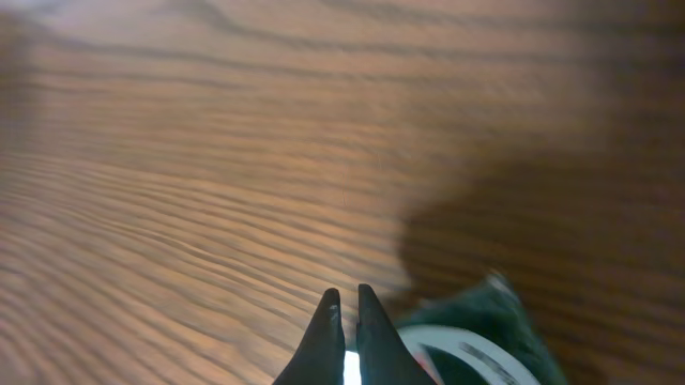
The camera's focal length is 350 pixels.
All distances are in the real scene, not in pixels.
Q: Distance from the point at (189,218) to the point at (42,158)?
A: 6.6 inches.
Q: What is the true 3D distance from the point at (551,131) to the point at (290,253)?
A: 4.2 inches.
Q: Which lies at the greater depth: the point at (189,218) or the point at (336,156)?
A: The point at (189,218).
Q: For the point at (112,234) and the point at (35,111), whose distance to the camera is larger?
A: The point at (35,111).
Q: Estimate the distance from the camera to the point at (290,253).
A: 5.8 inches.
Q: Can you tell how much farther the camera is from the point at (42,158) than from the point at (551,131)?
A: 5.7 inches.
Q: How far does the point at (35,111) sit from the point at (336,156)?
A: 10.8 inches.
